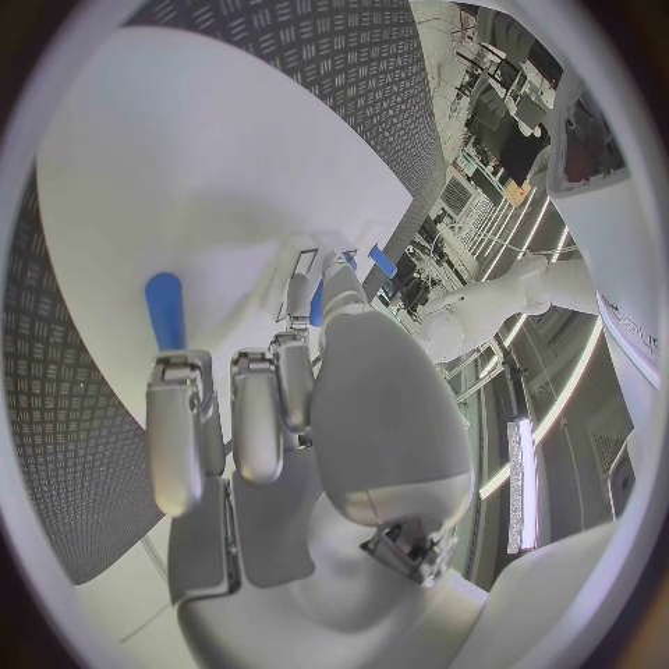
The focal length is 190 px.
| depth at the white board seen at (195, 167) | 0.049 metres |
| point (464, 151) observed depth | 1.986 metres |
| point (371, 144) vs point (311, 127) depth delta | 0.041 metres |
